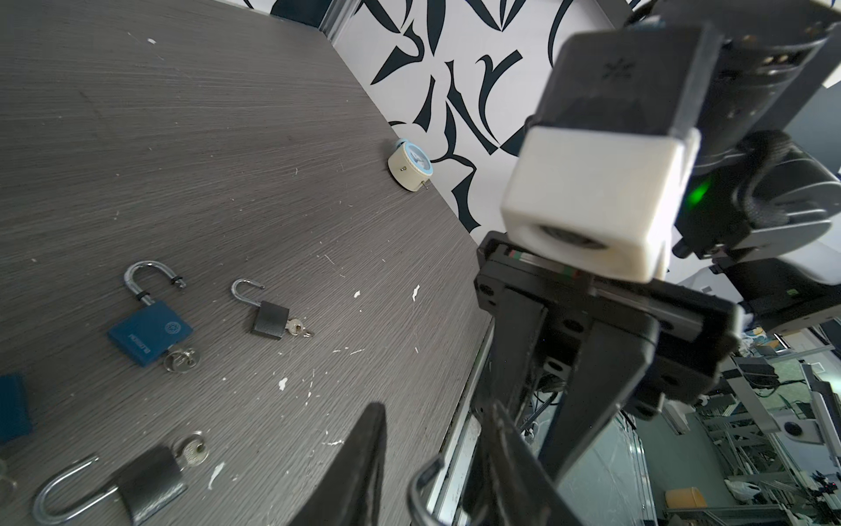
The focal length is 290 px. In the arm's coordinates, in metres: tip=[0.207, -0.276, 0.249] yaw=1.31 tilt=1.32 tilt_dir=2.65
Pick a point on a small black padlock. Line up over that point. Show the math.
Small black padlock: at (271, 318)
Going straight down, the gripper lands at: (223, 502)
Gap right in the image: about -0.018 m (measured in the arm's xy plane; from this camera angle, the point appears right of the landing spot)
Gap up in the image: about 0.134 m
Image right, in the arm's axes = (cos(yaw), sin(yaw)) = (cos(1.31), sin(1.31)) = (0.258, 0.966)
Image up, in the arm's axes = (-sin(yaw), cos(yaw)) = (-0.966, 0.258)
Move = gap right * image right + gap up * image up = -0.018 * (0.258, 0.966) + 0.134 * (-0.966, 0.258) = (-0.134, 0.017) m
Target = tip + move = (0.207, -0.276) + (-0.134, 0.017) = (0.073, -0.259) m
Length of the move = sqrt((-0.134)^2 + 0.017^2) = 0.135 m
Lined up before the move (within 0.02 m)? 0.135 >= 0.02, so no
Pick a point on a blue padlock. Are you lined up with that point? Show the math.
Blue padlock: at (149, 335)
Going straight down, the gripper lands at: (223, 502)
Gap right in the image: about -0.096 m
Gap up in the image: about 0.088 m
Image right, in the arm's axes = (cos(yaw), sin(yaw)) = (cos(1.31), sin(1.31)) = (0.258, 0.966)
Image up, in the arm's axes = (-sin(yaw), cos(yaw)) = (-0.966, 0.258)
Move = gap right * image right + gap up * image up = -0.096 * (0.258, 0.966) + 0.088 * (-0.966, 0.258) = (-0.110, -0.070) m
Target = tip + move = (0.207, -0.276) + (-0.110, -0.070) = (0.097, -0.346) m
Length of the move = sqrt((-0.110)^2 + (-0.070)^2) = 0.130 m
Lined up (within 0.02 m)? 0.130 >= 0.02, so no
